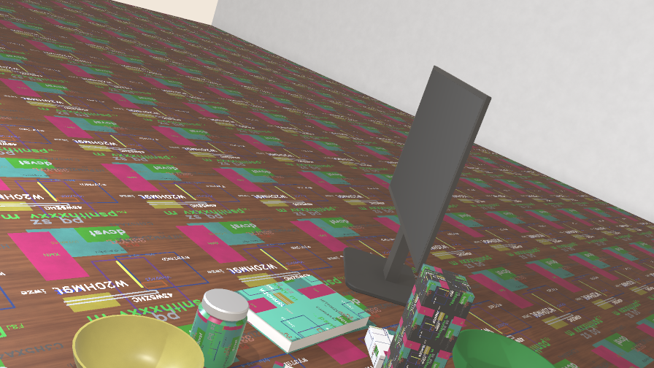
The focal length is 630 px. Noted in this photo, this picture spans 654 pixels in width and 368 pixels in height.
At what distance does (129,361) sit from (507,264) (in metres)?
1.234

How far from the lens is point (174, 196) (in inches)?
57.40

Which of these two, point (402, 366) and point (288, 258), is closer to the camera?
point (402, 366)

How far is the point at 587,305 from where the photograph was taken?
1.684 m

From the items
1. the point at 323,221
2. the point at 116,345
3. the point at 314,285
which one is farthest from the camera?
the point at 323,221

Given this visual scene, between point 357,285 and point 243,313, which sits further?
point 357,285

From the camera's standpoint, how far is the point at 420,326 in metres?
0.908

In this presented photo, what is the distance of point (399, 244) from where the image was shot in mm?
1342

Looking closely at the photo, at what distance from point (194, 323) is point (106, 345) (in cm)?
11.7

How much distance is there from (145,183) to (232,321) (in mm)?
703

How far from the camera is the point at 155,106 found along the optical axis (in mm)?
2207

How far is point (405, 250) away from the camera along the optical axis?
1346 millimetres

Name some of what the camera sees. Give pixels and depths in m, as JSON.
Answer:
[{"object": "monitor", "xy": [422, 185], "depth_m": 1.261}, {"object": "book", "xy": [301, 312], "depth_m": 1.073}, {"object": "jar", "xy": [220, 326], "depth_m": 0.854}]

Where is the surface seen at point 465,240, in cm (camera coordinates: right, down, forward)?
(41.1, 16.8, 188.6)

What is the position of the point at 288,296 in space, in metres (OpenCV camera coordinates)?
(-0.067, 0.198, 1.114)

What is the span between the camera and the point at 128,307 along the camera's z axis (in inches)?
37.84

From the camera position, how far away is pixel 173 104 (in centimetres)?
232.9

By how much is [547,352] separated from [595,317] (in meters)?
0.384
